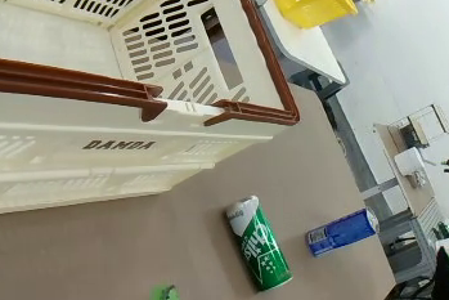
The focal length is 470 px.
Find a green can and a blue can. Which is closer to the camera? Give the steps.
Green can: pixel (266, 264), depth: about 63.9 cm
Blue can: pixel (358, 225), depth: about 82.5 cm
Depths: 63.9 < 82.5
Closer: green can
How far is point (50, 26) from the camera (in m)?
0.498
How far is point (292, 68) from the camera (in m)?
1.505
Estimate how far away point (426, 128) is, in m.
3.209
